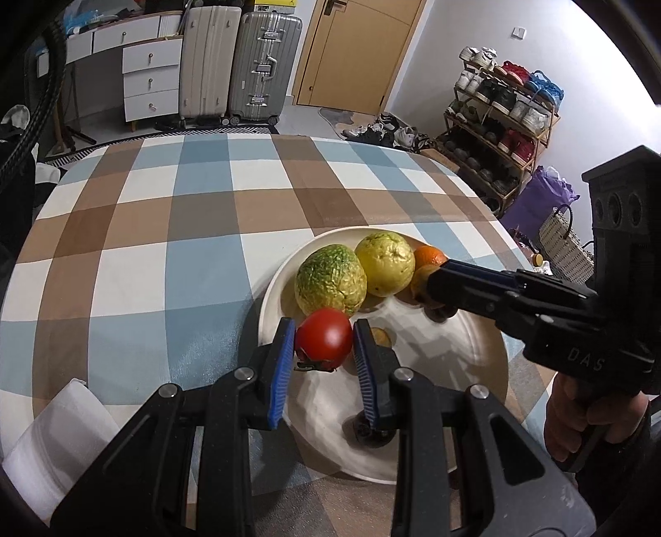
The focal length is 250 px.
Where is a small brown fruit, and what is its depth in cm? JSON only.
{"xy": [382, 337], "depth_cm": 15.2}
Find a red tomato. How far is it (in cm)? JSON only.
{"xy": [323, 338], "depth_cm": 10.8}
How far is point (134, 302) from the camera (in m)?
0.140
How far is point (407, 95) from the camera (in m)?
1.865
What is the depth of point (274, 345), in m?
0.095
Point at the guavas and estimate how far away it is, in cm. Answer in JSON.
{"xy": [331, 279], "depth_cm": 14.2}
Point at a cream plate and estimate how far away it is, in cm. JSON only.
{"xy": [475, 364], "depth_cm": 17.2}
